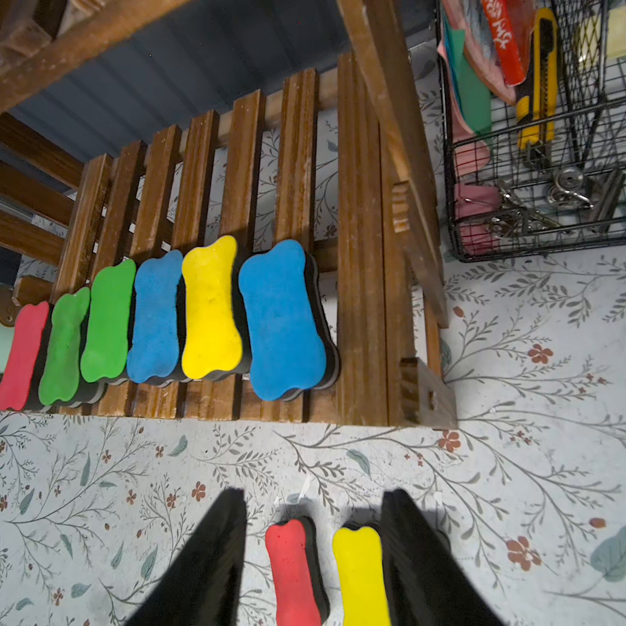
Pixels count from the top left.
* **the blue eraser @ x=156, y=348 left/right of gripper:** left
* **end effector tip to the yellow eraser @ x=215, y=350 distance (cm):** 10.3
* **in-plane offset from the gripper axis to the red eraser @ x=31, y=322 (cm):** 20.8 to the left, 3.6 down
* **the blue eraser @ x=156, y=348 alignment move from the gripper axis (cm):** 9.1 to the left, 2.1 down
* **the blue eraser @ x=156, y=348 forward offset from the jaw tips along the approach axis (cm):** 10.5
